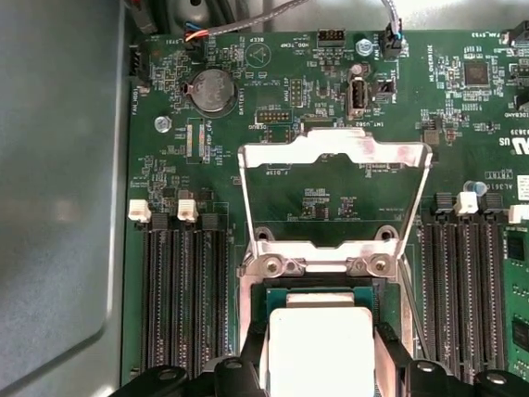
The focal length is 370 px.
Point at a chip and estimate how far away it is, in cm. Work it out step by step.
Position in the image: (475, 69)
Endpoints: (476, 60), (476, 85)
Size in pixels = 85 − 60 = 25 px
Actual size ≈ 1.2 cm
Distance = focal length × actual size / size in pixels = 370 × 1.2 / 25 = 17.8 cm
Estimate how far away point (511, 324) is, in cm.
14.9
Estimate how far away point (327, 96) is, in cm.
17.1
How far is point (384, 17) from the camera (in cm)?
18.9
